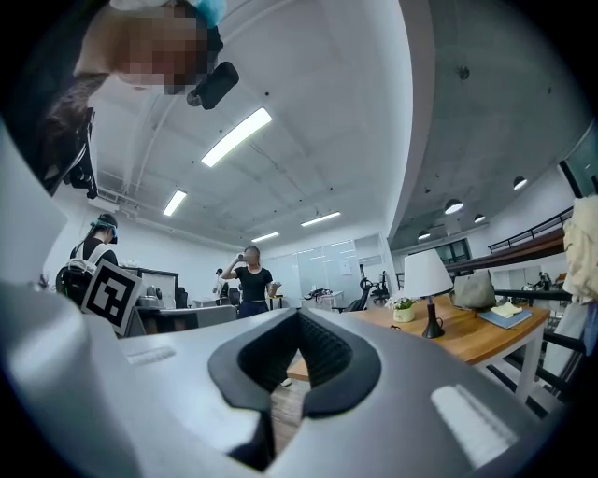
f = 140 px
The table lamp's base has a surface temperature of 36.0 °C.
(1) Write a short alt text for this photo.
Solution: Wide fisheye view from a gripper in a bright office-like room with people and a wooden table.
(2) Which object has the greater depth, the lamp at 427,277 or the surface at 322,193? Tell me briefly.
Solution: The surface at 322,193 is farther.
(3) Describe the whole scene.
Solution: A fisheye camera looks past a dark gripper into a large white room with long ceiling lights. Several people are around, including one standing in a dark top near the middle and one at the left near a black-and-white square marker. On the right is a wooden table holding a lamp, a small potted plant, a bag and a few flat items.
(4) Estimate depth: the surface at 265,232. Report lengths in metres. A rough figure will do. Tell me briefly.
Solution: It's 5.7 meters away.
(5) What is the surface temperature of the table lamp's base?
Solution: 36.0 °C
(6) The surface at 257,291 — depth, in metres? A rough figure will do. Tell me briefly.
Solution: Close to 1.6 meters.
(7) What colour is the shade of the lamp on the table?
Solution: The lampshade is white.
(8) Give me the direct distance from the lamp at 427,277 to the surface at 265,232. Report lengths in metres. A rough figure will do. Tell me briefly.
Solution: It's about 5.6 meters.
